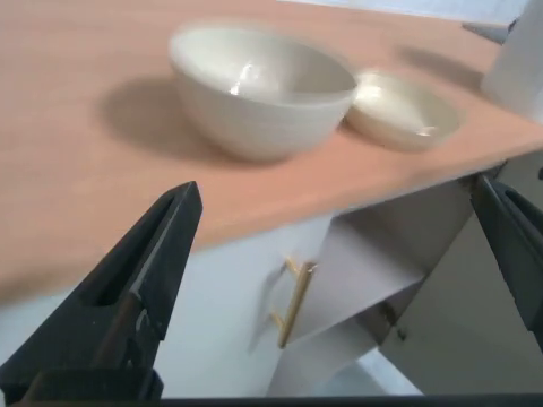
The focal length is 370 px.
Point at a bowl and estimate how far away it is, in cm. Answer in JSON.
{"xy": [265, 88], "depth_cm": 37.3}
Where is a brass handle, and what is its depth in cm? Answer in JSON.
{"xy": [303, 271], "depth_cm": 35.9}
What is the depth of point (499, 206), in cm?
11.0
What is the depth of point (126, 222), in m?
0.236
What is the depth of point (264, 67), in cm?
36.6
